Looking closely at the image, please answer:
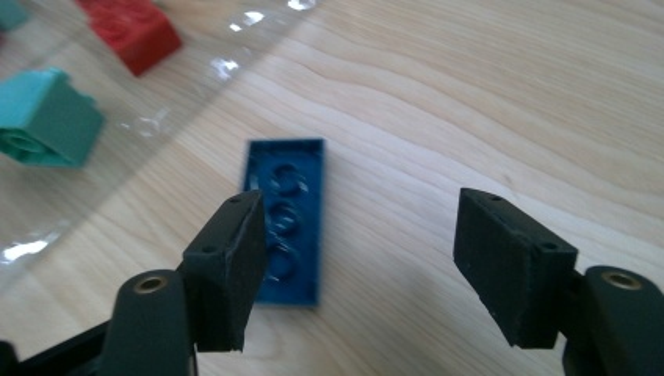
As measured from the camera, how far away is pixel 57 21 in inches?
8.09

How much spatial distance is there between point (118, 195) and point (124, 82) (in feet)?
0.222

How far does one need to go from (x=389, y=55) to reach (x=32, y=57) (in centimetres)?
20.1

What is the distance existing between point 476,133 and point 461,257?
6.7 centimetres

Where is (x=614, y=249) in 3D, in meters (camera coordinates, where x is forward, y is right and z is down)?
(0.121, 0.102, 0.022)

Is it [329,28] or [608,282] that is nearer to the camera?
[608,282]

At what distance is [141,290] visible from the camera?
63 mm

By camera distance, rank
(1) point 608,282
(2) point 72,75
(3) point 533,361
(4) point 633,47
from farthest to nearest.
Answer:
1. (2) point 72,75
2. (4) point 633,47
3. (3) point 533,361
4. (1) point 608,282

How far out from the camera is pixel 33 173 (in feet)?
0.516

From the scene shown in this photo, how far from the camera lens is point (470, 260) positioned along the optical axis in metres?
0.090

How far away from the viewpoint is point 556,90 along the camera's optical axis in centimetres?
15.3

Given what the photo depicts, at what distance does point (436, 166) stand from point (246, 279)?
0.094 metres

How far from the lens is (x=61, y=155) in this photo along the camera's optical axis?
0.484ft

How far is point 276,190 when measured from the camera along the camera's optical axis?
13.4 cm

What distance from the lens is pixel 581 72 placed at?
6.15 inches

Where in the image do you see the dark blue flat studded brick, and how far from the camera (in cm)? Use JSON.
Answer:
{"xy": [288, 209], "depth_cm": 13.2}

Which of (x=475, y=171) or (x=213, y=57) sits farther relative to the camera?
(x=213, y=57)

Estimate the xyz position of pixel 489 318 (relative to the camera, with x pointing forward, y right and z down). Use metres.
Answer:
(0.115, 0.054, 0.044)
